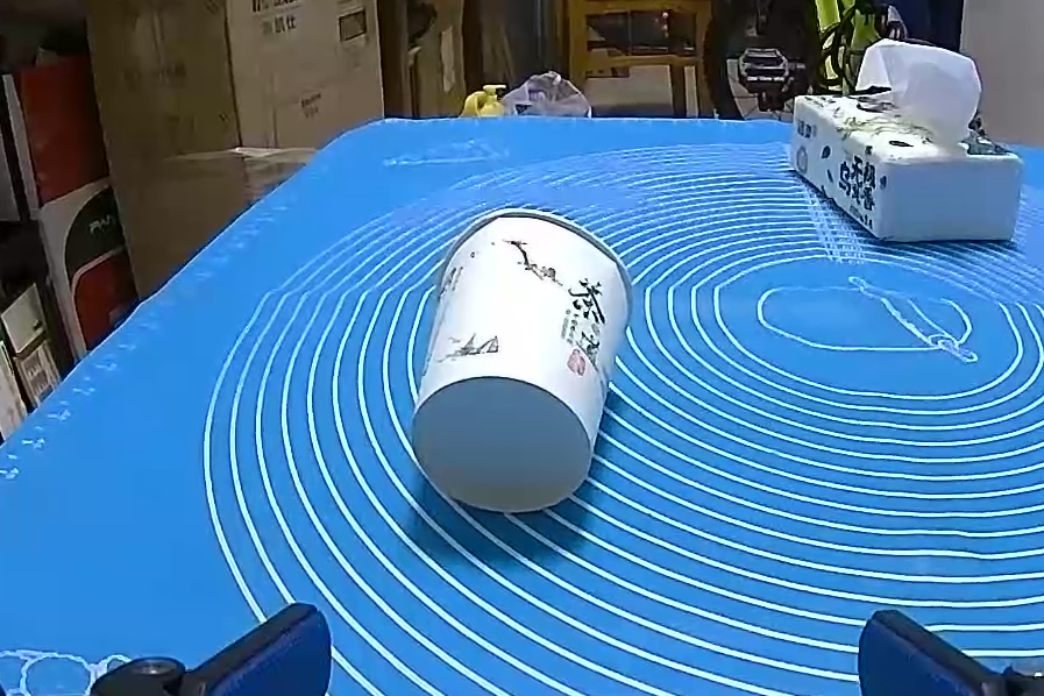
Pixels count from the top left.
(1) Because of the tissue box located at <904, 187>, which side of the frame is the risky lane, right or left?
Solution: right
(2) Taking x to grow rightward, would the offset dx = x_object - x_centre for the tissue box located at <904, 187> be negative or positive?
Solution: positive
